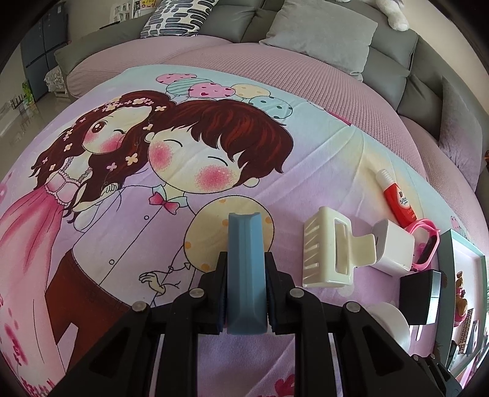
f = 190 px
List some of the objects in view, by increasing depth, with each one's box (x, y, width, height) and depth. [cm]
1. cream plastic holder: [303, 207, 74, 81], 10.3 cm
2. white box: [372, 219, 43, 58], 11.7 cm
3. red glue bottle: [376, 169, 41, 59], 15.7 cm

